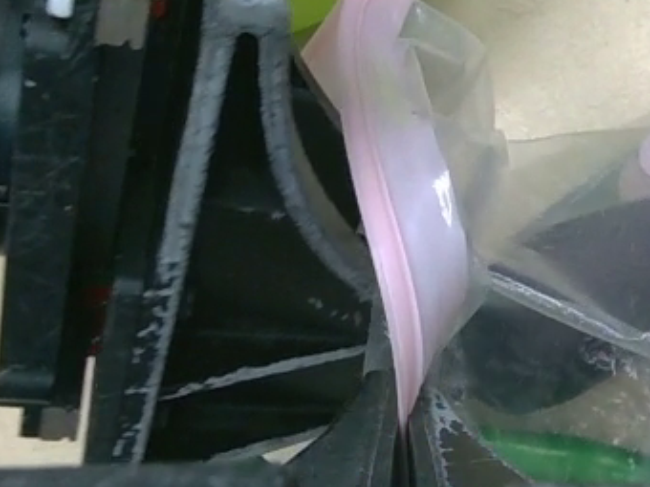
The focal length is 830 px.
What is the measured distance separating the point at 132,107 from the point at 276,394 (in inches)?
2.65

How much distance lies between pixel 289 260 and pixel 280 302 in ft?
0.033

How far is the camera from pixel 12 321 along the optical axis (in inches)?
5.87

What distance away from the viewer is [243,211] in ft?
0.473

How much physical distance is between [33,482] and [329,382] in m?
0.139

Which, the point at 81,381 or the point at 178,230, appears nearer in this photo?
the point at 178,230

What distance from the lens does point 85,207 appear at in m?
0.140

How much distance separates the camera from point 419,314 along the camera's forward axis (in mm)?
127

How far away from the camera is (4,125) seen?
0.456ft

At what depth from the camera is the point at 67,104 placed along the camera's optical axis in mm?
126

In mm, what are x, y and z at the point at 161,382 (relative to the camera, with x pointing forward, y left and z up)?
(159, 30, -25)

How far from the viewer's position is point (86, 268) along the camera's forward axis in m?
0.148

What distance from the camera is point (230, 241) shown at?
5.92 inches

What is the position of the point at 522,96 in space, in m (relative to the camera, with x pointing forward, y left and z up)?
(0.296, -0.073, 0.054)

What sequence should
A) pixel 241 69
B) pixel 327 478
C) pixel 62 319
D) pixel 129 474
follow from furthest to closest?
pixel 62 319
pixel 241 69
pixel 327 478
pixel 129 474

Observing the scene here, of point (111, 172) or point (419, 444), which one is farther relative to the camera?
point (111, 172)

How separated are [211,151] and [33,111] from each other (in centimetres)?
2.7

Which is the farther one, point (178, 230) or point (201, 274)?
point (201, 274)

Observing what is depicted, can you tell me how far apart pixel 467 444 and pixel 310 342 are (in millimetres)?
69

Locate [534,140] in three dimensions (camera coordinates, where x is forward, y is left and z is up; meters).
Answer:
(0.287, -0.074, 0.036)

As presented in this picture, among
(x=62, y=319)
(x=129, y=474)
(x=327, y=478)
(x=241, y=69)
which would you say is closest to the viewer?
(x=129, y=474)

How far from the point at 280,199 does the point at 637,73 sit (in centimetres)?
19.4

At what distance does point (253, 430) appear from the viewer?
17.3 centimetres
